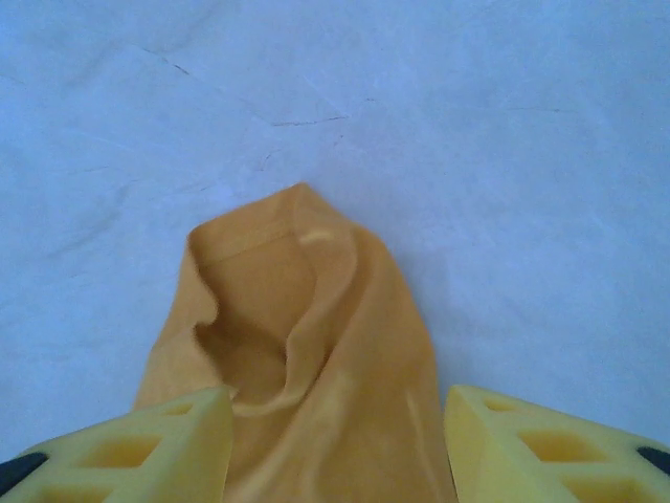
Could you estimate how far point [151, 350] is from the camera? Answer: In camera coordinates, point [151, 350] has a depth of 19.2 centimetres.
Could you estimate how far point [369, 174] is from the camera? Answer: In camera coordinates, point [369, 174] has a depth of 18.7 centimetres.
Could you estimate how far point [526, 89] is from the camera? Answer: In camera coordinates, point [526, 89] has a depth of 17.7 centimetres.
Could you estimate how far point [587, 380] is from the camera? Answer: In camera coordinates, point [587, 380] has a depth of 16.4 centimetres.
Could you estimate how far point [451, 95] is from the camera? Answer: In camera coordinates, point [451, 95] has a depth of 18.2 centimetres.
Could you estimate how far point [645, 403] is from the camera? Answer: In camera coordinates, point [645, 403] has a depth of 16.0 centimetres.
